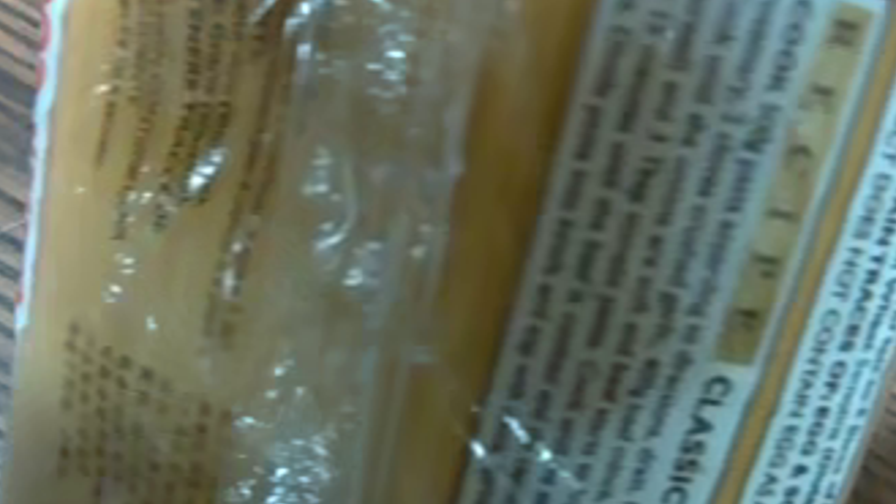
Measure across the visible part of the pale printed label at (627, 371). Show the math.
Real size ≈ 1.8 cm
Endpoints: (507, 336), (744, 406)
Size in the image = sqrt((744 - 507)^2 + (406 - 336)^2) = 247 px
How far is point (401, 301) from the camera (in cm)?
6.5
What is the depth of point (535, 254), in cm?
6.1
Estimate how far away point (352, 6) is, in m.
0.06
